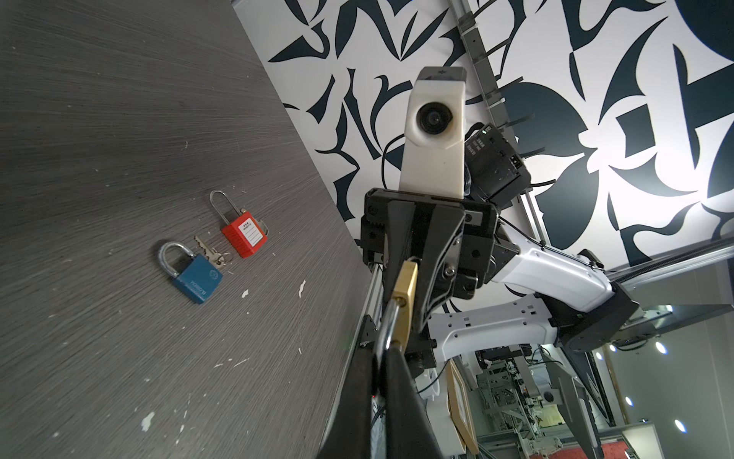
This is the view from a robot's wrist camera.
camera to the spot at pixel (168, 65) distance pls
34.4 cm
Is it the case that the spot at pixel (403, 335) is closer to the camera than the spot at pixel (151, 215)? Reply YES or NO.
YES
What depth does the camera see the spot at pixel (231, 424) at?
25.1 cm
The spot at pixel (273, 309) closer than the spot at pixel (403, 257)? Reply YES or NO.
NO
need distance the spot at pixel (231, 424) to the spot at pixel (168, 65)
41.7 cm
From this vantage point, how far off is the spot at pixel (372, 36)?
60.4 cm
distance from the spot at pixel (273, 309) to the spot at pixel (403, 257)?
27.1 cm
